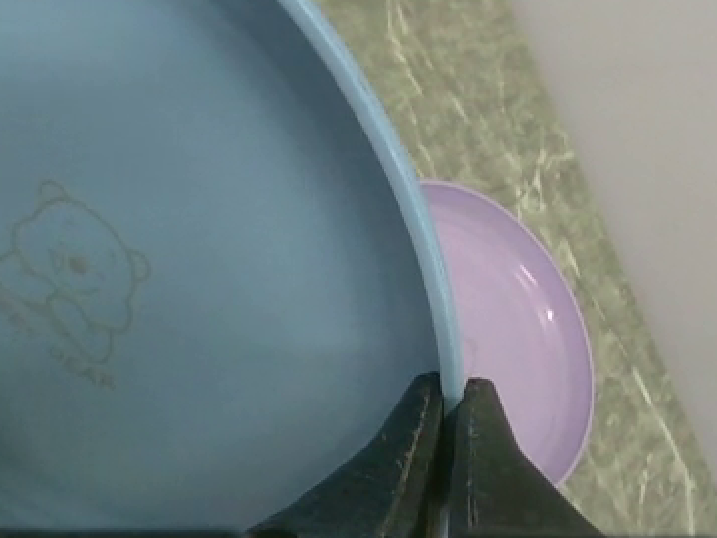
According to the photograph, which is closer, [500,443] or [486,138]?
[500,443]

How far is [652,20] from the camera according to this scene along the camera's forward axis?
1.898 feet

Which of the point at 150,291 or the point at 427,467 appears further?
the point at 150,291

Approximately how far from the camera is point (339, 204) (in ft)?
0.51

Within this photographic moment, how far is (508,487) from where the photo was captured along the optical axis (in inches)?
3.51

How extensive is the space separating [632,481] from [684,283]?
0.17m

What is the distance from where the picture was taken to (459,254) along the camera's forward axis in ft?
1.64

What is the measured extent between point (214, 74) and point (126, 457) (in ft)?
0.34

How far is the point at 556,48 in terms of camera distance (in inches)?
25.60

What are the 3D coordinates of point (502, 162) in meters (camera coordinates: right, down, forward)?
(0.105, -0.077, 0.563)

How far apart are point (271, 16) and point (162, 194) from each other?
0.161 feet

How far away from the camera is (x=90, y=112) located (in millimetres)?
171

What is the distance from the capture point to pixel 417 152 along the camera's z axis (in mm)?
518

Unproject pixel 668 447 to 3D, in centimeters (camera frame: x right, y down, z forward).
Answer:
(22.9, 13.2, 55.2)

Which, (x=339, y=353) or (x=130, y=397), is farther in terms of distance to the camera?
(x=130, y=397)

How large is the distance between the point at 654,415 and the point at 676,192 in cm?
17.4

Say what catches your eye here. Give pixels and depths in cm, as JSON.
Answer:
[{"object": "light-blue plate", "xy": [86, 226], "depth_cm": 18.4}]

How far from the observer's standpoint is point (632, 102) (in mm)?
603
